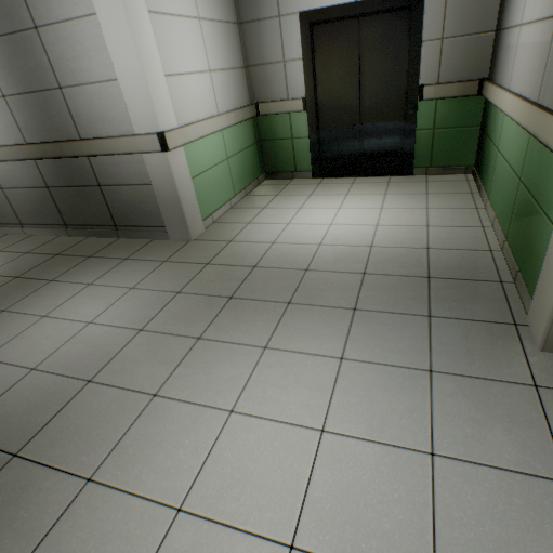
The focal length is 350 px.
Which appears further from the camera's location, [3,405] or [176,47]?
[176,47]

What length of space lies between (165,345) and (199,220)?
1985 mm

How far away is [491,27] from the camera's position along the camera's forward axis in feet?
12.6

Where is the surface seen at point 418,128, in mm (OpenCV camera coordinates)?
(1921, -2000, 4611)

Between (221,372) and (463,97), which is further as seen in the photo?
(463,97)

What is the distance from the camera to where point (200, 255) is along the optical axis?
358cm

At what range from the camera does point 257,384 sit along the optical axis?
6.57 feet

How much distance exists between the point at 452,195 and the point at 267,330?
10.1ft

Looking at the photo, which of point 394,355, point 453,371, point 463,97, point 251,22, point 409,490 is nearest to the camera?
point 409,490

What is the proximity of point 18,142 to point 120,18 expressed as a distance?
6.84ft

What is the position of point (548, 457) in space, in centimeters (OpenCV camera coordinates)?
(116, 77, 142)

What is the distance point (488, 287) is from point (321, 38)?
3.95m

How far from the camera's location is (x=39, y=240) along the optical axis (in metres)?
4.62

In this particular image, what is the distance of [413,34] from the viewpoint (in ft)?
13.4

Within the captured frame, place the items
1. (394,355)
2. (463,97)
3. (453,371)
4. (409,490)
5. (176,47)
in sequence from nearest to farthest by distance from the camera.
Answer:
(409,490) < (453,371) < (394,355) < (176,47) < (463,97)

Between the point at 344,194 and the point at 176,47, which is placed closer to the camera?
the point at 176,47

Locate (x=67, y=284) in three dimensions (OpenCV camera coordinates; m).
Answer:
(-2.01, 0.07, 3.44)

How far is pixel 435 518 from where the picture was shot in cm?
130

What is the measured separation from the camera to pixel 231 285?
300cm

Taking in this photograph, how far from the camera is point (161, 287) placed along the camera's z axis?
10.3ft

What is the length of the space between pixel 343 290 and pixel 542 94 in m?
1.84

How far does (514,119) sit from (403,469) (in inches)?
106

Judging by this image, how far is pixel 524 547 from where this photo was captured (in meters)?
1.18
